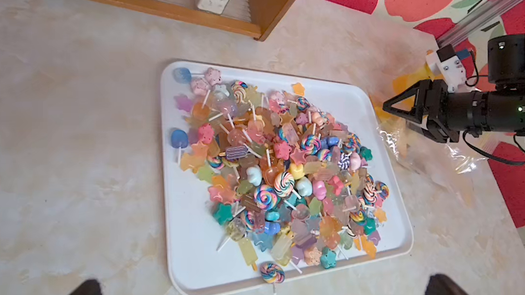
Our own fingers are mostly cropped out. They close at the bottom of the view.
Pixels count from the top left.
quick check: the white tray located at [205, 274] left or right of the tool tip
Left
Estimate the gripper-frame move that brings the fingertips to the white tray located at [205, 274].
Left: 5.8 cm; down: 21.9 cm; forward: 17.4 cm
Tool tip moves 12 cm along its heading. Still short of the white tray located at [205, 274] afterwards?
Yes
